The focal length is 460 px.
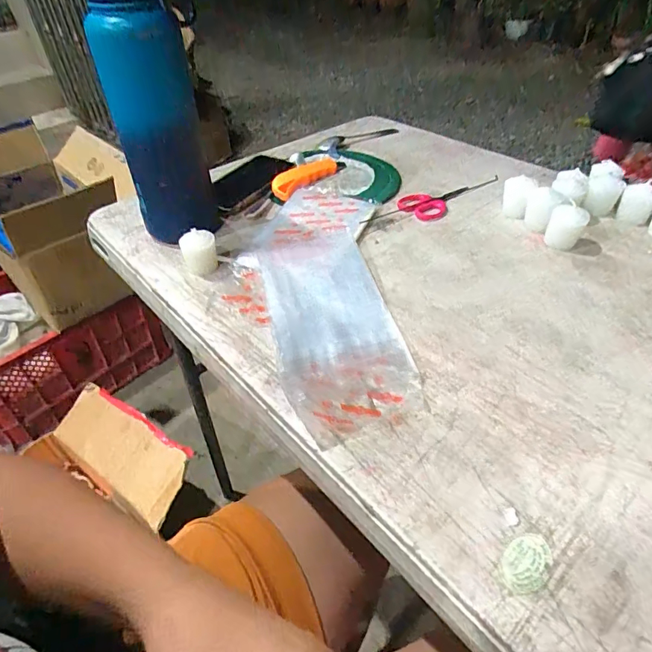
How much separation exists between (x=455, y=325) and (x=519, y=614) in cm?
23.8

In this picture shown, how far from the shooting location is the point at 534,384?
0.39 meters

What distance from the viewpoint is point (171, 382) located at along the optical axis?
4.245 ft

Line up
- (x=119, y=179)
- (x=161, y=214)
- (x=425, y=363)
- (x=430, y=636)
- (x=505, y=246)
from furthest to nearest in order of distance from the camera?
(x=119, y=179) > (x=161, y=214) > (x=505, y=246) > (x=430, y=636) > (x=425, y=363)

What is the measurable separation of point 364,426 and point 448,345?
0.389 feet

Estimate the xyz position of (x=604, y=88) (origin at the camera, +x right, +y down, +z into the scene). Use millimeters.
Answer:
(523, -447, 861)

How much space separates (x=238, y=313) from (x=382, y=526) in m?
0.25

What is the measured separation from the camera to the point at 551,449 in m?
0.35

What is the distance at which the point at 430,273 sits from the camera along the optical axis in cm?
50.2

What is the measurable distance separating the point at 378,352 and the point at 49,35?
237.2cm

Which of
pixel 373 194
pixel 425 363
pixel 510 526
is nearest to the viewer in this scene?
pixel 510 526

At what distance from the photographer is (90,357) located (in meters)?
1.15

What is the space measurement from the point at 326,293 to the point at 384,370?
113mm

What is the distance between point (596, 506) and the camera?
1.045 feet

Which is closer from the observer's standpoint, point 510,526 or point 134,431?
point 510,526

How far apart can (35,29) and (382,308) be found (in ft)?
7.96

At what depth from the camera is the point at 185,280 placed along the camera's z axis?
50.9cm

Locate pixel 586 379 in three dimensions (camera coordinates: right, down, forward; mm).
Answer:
(219, 45, 393)

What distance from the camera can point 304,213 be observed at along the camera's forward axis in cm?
58.3

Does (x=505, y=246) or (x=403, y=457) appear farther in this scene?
(x=505, y=246)

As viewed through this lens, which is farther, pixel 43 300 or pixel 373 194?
pixel 43 300

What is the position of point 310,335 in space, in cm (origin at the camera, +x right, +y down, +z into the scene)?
(-1.5, 0.9, 43.3)

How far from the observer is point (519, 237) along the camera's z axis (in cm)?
55.3
